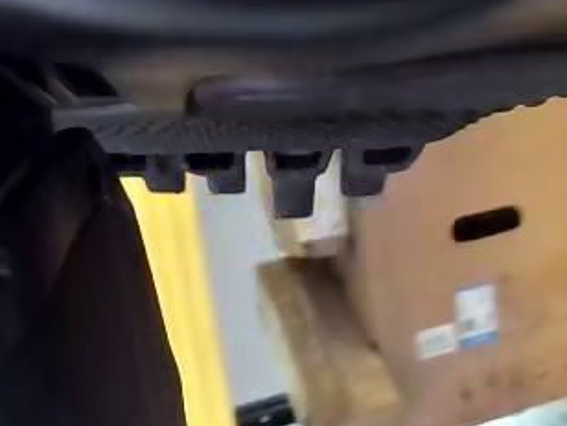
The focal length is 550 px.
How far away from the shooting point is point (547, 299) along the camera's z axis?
625mm

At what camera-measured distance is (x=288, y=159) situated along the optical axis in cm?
11.4

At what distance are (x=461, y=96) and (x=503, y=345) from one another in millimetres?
607

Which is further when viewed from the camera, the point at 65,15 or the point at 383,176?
the point at 383,176

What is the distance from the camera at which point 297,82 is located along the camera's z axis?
0.215 ft

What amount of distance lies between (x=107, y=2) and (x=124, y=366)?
4.2 centimetres

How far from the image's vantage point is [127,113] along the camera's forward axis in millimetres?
80

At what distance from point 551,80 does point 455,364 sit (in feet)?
1.913

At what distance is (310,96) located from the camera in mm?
70

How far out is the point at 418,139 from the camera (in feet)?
0.298

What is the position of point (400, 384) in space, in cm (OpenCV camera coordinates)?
(11.9, 17.7, 58.7)

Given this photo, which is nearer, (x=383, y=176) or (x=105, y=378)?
(x=105, y=378)

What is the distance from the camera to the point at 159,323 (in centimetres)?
8.2

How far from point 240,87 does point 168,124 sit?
0.021 meters

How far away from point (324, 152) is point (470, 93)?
0.039 m

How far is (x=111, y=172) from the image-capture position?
7.5 centimetres

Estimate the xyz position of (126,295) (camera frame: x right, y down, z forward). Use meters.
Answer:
(-0.020, 0.011, 0.069)

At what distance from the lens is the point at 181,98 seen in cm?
7.2

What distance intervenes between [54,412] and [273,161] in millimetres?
74

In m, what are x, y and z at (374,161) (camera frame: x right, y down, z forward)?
(0.017, -0.010, 0.111)

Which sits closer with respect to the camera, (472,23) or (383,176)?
(472,23)
